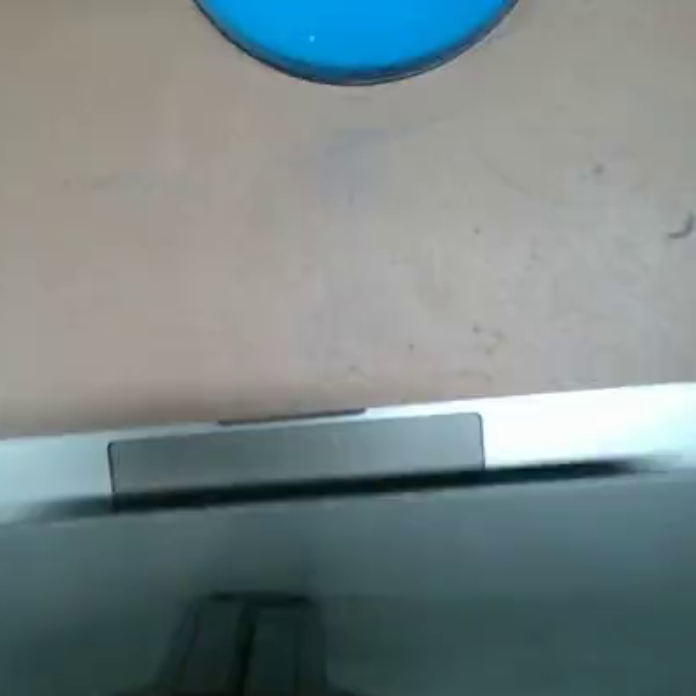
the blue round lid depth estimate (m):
0.233
